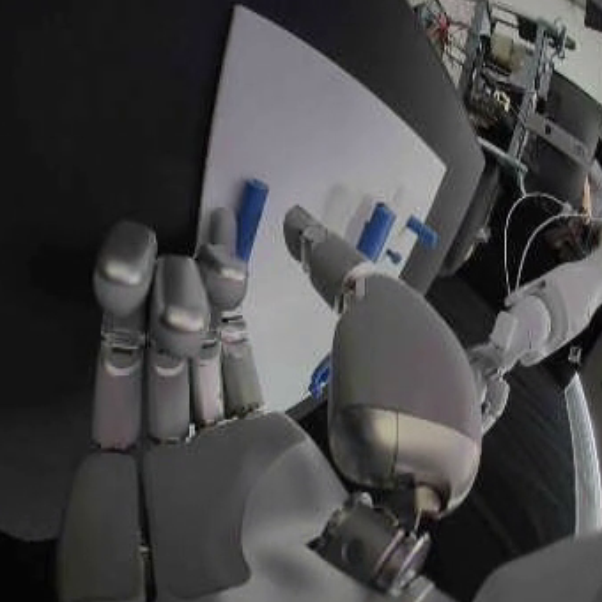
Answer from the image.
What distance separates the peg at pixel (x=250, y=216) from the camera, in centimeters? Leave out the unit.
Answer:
12.6
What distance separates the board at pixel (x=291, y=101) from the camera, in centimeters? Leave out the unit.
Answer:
11.9
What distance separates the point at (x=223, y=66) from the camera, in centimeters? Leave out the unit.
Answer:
8.6
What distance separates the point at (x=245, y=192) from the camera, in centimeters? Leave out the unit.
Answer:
12.2
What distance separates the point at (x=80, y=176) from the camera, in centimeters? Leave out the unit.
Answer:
7.1
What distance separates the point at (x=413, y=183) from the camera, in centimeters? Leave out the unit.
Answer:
27.1
